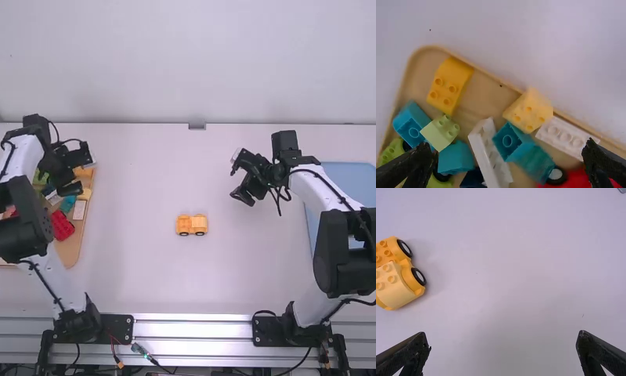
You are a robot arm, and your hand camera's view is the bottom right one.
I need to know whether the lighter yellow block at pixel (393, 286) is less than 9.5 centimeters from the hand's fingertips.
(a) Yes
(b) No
(b)
